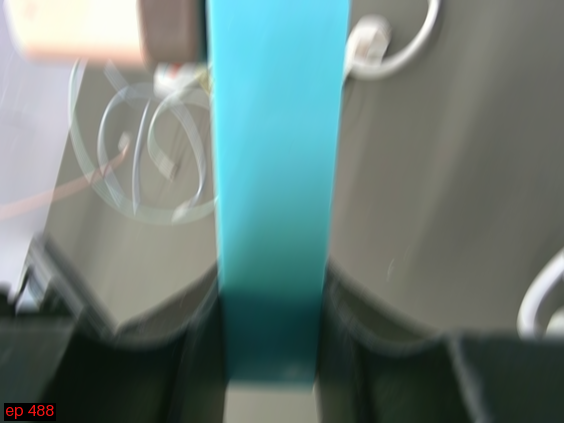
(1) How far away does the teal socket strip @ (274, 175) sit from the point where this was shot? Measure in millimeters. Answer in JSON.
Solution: {"estimate_mm": 88}
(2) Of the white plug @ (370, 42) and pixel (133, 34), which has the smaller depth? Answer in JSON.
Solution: {"estimate": "pixel (133, 34)"}
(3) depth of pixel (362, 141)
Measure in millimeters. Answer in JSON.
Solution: {"estimate_mm": 274}
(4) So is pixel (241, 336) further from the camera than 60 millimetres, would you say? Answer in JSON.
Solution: {"estimate": true}
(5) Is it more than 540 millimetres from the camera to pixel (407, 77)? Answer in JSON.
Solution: {"estimate": false}
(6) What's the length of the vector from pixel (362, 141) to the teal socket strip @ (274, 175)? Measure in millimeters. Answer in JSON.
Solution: {"estimate_mm": 203}
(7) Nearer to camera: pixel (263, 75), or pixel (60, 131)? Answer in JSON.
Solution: {"estimate": "pixel (263, 75)"}
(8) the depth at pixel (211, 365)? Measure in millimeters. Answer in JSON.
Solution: {"estimate_mm": 89}
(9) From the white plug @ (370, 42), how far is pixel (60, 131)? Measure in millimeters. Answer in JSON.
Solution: {"estimate_mm": 777}
